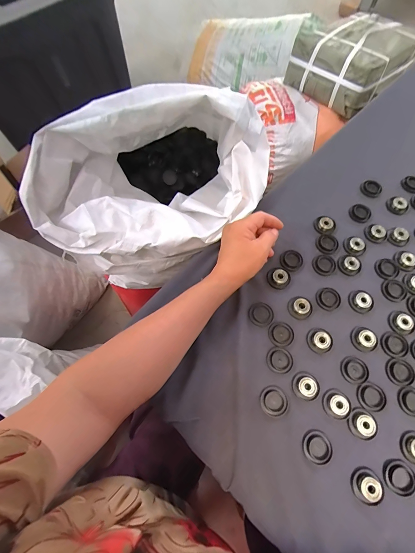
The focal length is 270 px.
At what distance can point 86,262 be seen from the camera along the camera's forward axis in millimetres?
528

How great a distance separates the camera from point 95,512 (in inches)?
9.45

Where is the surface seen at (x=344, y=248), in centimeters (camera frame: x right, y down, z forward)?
(21.1, -4.3, 42.2)

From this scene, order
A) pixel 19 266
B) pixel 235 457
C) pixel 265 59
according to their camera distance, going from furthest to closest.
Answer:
pixel 265 59 → pixel 19 266 → pixel 235 457

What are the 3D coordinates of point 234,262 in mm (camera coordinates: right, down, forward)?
(35, -18, 350)

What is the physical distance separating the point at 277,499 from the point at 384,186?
0.487 metres

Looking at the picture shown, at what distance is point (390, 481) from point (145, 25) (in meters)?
1.610

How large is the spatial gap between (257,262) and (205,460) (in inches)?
9.60

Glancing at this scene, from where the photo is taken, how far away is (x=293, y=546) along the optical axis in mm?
285

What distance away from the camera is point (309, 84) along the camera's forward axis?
788 mm

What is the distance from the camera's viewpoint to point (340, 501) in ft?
0.980

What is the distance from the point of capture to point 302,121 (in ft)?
2.550

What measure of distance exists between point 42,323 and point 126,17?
1173 mm

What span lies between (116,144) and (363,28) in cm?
88.2

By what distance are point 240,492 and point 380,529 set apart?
5.87 inches

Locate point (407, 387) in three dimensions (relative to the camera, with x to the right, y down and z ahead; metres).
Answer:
(0.249, 0.139, 0.342)

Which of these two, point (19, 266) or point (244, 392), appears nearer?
point (244, 392)

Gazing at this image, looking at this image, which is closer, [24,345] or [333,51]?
[24,345]

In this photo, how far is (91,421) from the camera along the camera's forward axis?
272 millimetres

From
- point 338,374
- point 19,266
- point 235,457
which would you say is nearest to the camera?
point 235,457

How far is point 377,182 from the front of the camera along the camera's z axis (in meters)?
0.467

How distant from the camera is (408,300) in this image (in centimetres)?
38.5

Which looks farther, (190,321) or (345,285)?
(345,285)
